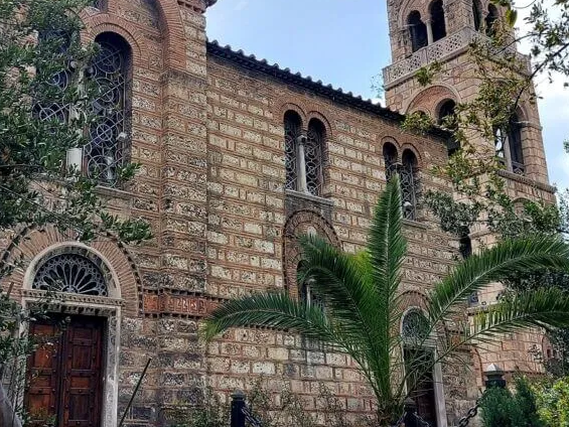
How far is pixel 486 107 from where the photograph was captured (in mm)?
7122

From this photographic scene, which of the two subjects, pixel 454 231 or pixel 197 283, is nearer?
pixel 197 283

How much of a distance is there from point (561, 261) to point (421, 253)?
4.31 metres

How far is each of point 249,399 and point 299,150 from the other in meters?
5.30

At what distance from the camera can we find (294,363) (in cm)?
1191

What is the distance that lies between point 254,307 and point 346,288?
1443 millimetres

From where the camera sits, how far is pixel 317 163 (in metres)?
14.3

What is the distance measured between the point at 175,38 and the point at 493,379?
763 cm

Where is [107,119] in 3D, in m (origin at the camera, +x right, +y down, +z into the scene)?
(-2.88, -1.53, 10.95)

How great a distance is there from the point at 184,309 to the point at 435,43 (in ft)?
40.5

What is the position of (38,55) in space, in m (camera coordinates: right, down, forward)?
(-2.53, -1.63, 6.88)

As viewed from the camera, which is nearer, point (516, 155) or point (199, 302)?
point (199, 302)

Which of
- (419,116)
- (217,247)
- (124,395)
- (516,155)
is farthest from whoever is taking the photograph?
(516,155)

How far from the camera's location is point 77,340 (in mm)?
9503

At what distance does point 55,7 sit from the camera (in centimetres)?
739

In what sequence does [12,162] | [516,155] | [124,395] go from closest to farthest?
[12,162] → [124,395] → [516,155]

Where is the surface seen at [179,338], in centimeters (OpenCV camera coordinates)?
(-156, 187, 1017)

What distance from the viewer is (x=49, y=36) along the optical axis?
7.79 meters

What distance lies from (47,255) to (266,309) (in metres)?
3.38

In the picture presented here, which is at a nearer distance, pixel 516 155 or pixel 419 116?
pixel 419 116

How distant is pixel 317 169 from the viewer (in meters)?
14.2

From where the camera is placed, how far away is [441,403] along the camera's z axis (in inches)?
569

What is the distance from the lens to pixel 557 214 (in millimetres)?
14505
